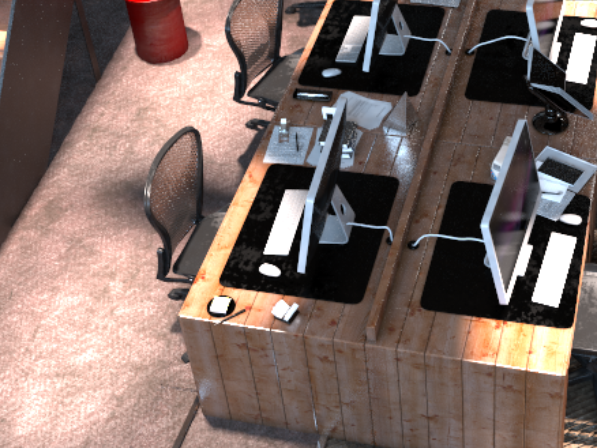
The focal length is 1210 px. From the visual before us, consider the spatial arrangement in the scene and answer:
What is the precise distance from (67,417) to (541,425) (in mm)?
2332

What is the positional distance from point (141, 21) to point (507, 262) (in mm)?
3619

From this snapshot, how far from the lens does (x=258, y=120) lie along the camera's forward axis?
7499 mm

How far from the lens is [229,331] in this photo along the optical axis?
5.53m

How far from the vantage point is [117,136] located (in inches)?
301

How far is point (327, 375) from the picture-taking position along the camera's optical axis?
5547 millimetres

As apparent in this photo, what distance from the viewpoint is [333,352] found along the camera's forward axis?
17.8 feet

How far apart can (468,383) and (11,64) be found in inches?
128

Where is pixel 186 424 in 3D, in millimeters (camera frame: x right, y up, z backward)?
(-535, -959, -6009)

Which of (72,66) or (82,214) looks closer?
(82,214)

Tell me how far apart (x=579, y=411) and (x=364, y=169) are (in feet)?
5.20

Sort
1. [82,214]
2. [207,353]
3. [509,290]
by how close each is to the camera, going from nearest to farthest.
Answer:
[509,290]
[207,353]
[82,214]

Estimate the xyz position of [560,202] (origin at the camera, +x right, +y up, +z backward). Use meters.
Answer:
(1.27, 0.10, -5.79)

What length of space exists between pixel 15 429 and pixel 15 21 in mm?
2274

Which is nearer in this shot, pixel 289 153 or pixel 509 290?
pixel 509 290

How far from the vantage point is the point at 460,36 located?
6.68 meters

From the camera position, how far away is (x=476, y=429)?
5.52 metres

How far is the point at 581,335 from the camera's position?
5.57 meters

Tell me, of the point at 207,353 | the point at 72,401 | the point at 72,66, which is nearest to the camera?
the point at 207,353

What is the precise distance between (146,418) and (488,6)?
9.99ft

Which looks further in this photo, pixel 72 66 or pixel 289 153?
pixel 72 66

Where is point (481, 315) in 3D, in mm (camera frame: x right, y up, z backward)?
(811, -403, -5354)

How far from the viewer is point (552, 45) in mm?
6466
